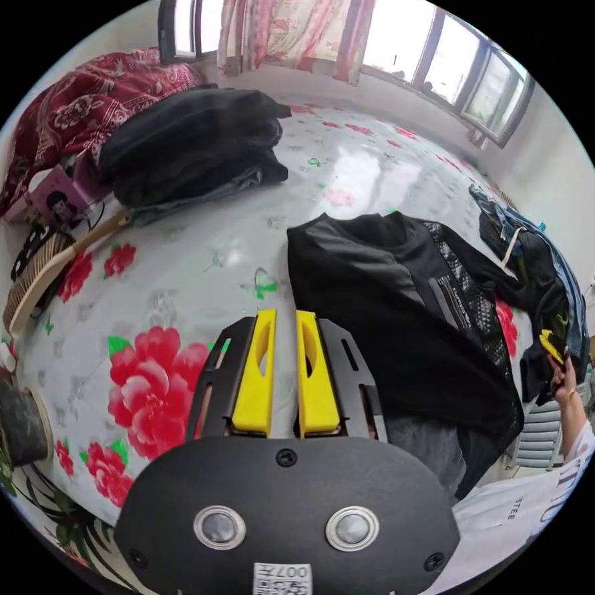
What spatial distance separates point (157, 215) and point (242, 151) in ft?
0.747

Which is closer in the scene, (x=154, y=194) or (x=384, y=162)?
(x=154, y=194)

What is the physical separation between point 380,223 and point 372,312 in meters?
0.217

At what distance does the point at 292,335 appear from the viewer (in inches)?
10.36

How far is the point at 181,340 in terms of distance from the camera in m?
0.237

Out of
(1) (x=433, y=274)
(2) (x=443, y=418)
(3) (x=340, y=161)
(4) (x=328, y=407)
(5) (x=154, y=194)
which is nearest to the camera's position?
(4) (x=328, y=407)

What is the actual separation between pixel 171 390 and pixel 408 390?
0.342 metres

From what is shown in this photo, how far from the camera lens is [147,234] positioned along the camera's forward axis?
12.22 inches

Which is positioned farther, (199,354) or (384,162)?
(384,162)

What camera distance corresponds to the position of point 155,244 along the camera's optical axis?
302 mm

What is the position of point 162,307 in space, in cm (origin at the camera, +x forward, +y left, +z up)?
(25.3, 21.5, -1.2)

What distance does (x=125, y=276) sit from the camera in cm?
26.5

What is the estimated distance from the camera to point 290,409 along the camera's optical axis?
22.1 cm

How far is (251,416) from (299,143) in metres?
0.775

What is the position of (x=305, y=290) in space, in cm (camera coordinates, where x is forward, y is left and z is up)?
(26.9, -1.1, 1.1)

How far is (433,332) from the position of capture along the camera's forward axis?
264 millimetres

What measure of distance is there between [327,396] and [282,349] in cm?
19.0

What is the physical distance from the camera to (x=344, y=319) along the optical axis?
10.04 inches

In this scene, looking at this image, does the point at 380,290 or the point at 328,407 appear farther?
the point at 380,290

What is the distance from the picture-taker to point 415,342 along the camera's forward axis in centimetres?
25.5

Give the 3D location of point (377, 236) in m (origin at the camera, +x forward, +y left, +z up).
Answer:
(0.354, -0.163, 0.126)

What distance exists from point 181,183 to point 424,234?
0.550 m

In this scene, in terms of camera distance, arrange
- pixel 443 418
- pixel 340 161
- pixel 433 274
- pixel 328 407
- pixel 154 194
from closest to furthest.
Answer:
1. pixel 328 407
2. pixel 443 418
3. pixel 154 194
4. pixel 433 274
5. pixel 340 161
